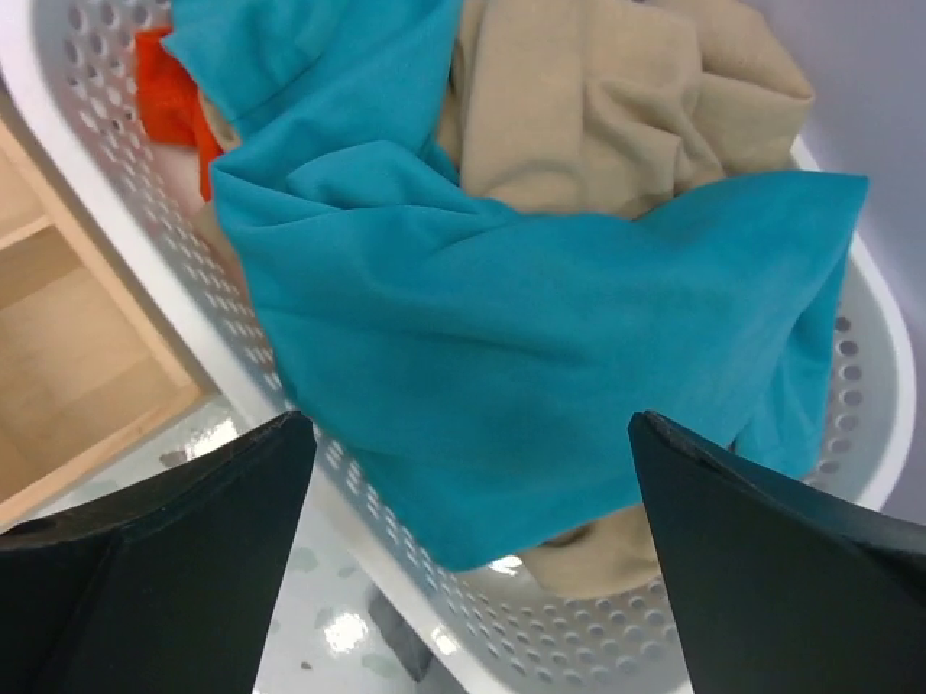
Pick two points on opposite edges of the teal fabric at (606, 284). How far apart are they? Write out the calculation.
Real size ≈ 22.0 cm
Edge pixels: (249, 284), (839, 284)
Size in pixels = 839 − 249 = 590 px
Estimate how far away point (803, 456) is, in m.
0.24
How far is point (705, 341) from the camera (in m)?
0.19
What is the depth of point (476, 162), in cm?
17.0
